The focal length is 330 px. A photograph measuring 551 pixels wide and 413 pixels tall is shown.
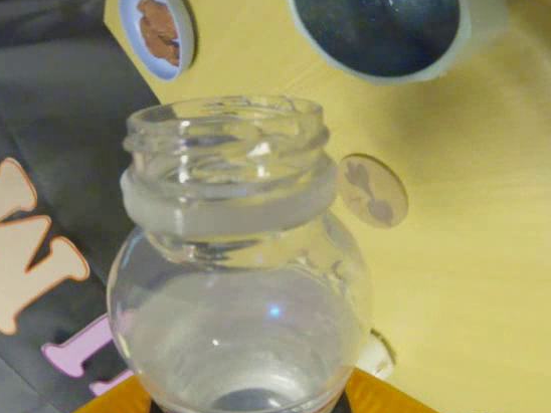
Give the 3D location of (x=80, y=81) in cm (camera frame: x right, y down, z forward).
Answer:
(-45.0, -35.4, 63.1)

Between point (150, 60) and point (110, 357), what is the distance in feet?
2.426

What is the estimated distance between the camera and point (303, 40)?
276 millimetres

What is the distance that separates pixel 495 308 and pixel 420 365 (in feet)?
0.919

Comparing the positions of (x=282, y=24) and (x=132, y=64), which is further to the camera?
(x=132, y=64)

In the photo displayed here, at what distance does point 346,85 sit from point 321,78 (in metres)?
0.030

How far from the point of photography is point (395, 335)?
48.9 cm

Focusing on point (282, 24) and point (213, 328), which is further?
point (282, 24)

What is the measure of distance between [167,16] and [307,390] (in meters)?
0.478

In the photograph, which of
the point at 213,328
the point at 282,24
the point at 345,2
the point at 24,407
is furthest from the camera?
the point at 24,407

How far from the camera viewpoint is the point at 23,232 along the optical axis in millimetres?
567

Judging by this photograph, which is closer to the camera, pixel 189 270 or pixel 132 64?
pixel 189 270

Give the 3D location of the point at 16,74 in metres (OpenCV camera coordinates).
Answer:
(-0.610, -0.392, 0.547)

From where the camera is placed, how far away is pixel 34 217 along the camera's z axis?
0.583 m

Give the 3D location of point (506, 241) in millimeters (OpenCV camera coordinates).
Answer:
(203, 29, 236)

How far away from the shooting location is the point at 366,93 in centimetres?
26.9

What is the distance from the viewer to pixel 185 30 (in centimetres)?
35.2

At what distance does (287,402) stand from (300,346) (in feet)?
0.064

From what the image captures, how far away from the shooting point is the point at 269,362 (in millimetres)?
69

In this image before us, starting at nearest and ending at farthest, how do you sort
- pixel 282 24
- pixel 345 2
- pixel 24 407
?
pixel 345 2
pixel 282 24
pixel 24 407

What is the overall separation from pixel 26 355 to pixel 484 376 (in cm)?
93.1

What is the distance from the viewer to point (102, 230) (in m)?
0.658

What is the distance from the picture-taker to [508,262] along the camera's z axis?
0.244m
